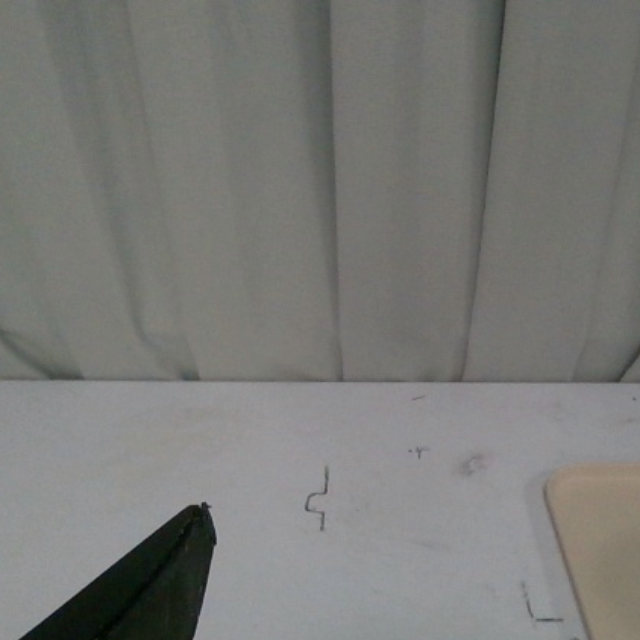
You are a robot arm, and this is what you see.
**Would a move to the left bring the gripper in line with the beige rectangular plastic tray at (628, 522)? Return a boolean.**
false

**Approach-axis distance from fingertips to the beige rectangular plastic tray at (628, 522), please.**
25.4 centimeters

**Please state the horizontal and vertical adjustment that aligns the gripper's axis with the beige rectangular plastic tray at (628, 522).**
right by 16.8 centimeters, down by 25.0 centimeters

